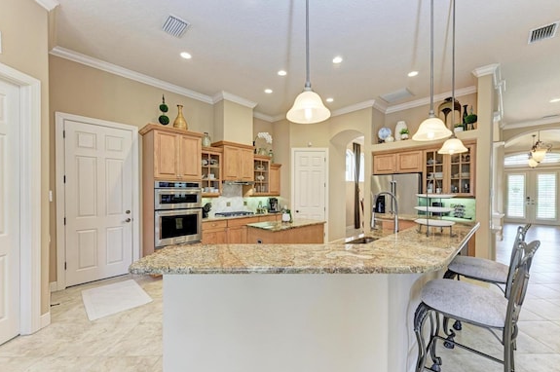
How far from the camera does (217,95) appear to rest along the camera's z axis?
4.98 metres

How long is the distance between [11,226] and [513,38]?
5835mm

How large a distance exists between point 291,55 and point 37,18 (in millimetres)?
2744

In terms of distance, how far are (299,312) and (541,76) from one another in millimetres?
5498

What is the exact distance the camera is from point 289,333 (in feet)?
4.44

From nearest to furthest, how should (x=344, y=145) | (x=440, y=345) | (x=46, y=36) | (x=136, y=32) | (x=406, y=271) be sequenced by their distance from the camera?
(x=406, y=271), (x=440, y=345), (x=46, y=36), (x=136, y=32), (x=344, y=145)

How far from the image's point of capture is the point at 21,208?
2.36 meters

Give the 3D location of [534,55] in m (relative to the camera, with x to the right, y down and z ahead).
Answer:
(3.53, -1.81, 3.36)

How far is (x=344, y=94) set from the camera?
4.86 metres

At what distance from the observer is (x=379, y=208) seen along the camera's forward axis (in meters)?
5.23

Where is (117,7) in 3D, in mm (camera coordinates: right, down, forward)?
(-1700, -1871, 2679)

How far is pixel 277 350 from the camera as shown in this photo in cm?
136

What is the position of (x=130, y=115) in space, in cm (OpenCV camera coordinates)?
(-241, -114, 409)

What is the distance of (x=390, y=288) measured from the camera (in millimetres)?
1339

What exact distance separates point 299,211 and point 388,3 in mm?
4268

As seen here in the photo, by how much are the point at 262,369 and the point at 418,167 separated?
4.55 m

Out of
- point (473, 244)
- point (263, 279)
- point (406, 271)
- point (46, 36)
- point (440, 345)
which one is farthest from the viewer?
point (473, 244)

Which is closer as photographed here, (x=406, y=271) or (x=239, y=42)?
(x=406, y=271)

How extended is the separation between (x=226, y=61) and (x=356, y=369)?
3.94 m

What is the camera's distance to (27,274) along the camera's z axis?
2359mm

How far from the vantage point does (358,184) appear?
8833 mm

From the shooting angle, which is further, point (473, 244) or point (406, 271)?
point (473, 244)

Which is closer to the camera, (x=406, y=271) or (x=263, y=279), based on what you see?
(x=406, y=271)
